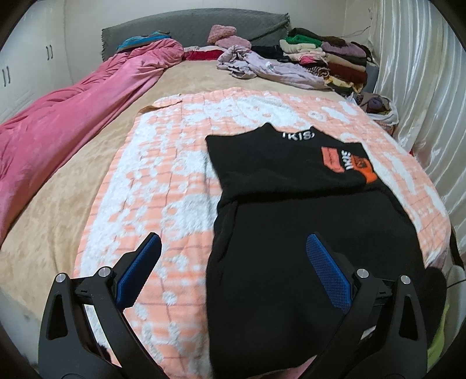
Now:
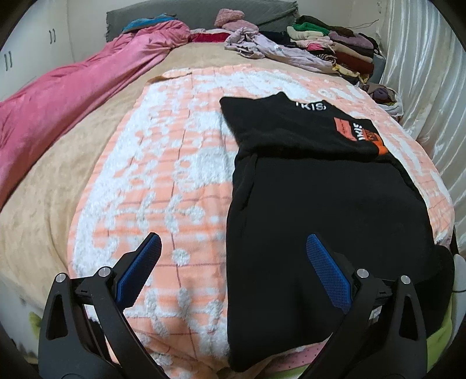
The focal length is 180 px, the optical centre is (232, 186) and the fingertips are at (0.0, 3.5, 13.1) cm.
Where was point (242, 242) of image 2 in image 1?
[219, 290]
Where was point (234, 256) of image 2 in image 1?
[213, 299]
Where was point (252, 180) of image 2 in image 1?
[230, 231]
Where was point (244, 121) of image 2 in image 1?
[227, 163]
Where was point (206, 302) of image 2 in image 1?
[192, 334]
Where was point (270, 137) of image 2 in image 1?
[250, 182]
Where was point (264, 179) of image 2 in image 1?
[242, 228]
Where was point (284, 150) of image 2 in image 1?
[264, 195]
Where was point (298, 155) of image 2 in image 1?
[280, 198]
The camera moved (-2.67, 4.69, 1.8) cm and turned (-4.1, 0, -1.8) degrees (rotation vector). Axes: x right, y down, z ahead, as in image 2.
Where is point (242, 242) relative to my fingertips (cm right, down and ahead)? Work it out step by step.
Same point in image 1: (219, 290)
Lens distortion: too large to triangulate
Depth by eye ≈ 16.1 cm
Right of the camera ≈ 0.9 cm
Down from the camera ≈ 5.3 cm
From the fingertips = (right, down, depth) - fingertips = (0.9, 5.3, 16.1) - (0.0, 3.5, 13.1) = (0.9, 1.8, 3.0) cm
Between the fingers? no
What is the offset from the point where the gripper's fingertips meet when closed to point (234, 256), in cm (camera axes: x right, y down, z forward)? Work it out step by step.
Same point in image 1: (213, 299)
Lens distortion: too large to triangulate
Depth by eye ≈ 15.3 cm
Right of the camera ≈ 0.2 cm
Down from the camera ≈ 6.3 cm
From the fingertips = (right, down, depth) - fingertips = (0.2, 6.3, 15.3) - (0.0, 3.5, 13.1) = (0.2, 2.8, 2.2) cm
Between the fingers? no
